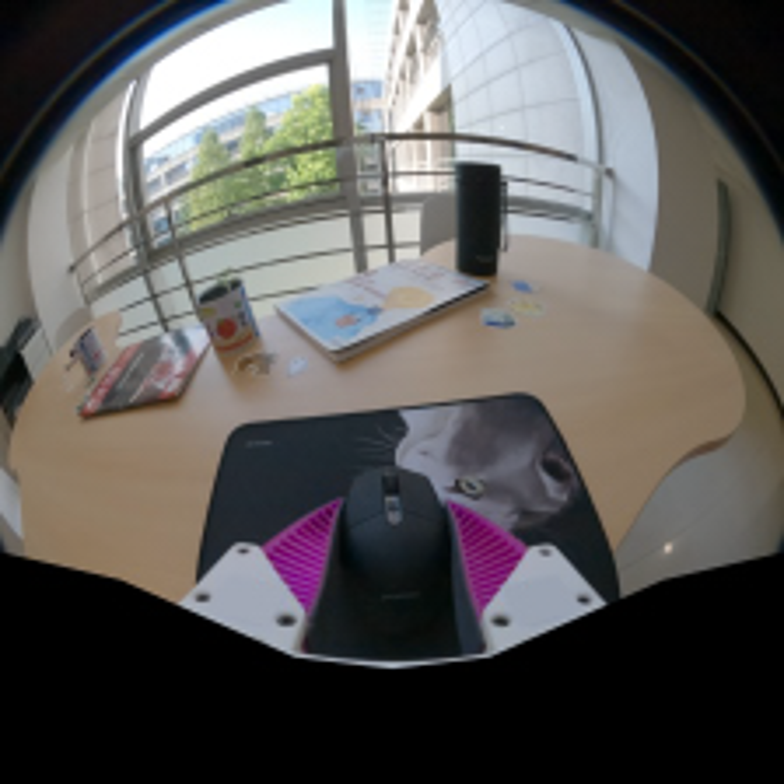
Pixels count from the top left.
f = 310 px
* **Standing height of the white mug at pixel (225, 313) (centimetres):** 8
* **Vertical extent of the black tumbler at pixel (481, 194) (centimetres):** 20
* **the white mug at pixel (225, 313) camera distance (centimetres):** 34
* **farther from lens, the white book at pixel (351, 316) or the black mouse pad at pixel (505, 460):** white book
